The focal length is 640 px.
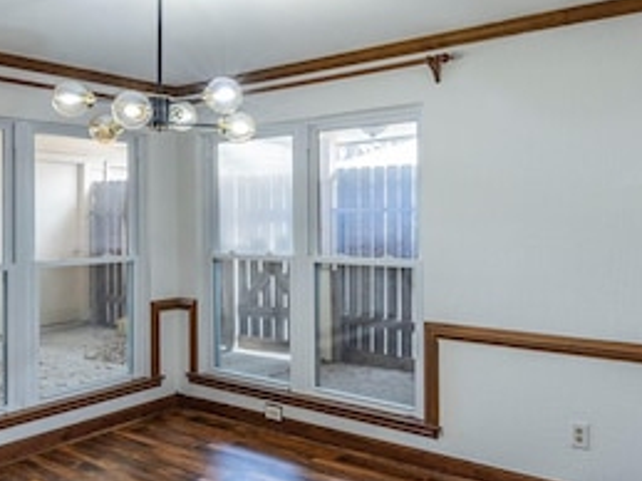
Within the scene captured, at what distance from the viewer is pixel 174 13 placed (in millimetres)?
3233

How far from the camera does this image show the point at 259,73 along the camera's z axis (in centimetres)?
445

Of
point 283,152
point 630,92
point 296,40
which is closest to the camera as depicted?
point 630,92

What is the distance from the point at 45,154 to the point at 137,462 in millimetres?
2110

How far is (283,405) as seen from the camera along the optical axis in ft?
14.7

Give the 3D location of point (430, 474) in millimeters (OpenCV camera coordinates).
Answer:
(616, 1328, 3734)

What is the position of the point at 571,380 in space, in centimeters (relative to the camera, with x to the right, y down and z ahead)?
(126, 70, 333)

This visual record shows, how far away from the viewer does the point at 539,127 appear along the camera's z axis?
3.39 meters

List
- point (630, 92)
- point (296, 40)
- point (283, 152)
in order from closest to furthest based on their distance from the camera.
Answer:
point (630, 92), point (296, 40), point (283, 152)

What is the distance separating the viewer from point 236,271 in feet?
16.2

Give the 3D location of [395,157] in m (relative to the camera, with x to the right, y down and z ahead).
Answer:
(0.46, -0.53, 4.05)

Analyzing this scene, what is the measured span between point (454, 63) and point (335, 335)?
195 cm

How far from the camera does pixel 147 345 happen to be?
16.2ft

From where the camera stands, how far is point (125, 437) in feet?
14.4

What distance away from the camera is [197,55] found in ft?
13.3

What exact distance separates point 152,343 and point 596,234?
3274 millimetres

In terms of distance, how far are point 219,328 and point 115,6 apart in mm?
2678

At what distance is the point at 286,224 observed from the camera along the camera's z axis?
4.60 m

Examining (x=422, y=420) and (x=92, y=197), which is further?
(x=92, y=197)

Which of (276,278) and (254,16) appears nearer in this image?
(254,16)

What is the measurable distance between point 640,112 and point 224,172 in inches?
116

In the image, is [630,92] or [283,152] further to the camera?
[283,152]

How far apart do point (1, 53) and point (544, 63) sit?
10.4ft
